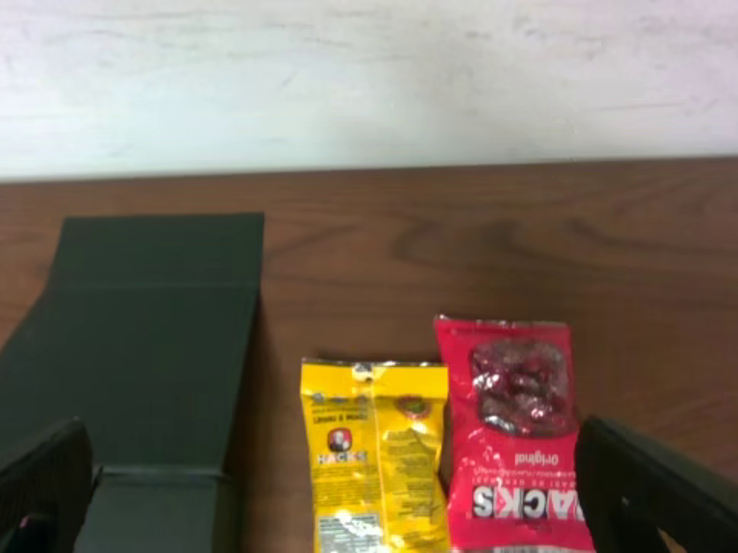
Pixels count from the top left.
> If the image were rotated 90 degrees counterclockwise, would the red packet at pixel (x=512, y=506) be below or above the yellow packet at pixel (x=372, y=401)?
Above
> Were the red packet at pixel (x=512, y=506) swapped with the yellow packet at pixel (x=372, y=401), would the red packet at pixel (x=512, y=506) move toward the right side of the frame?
No
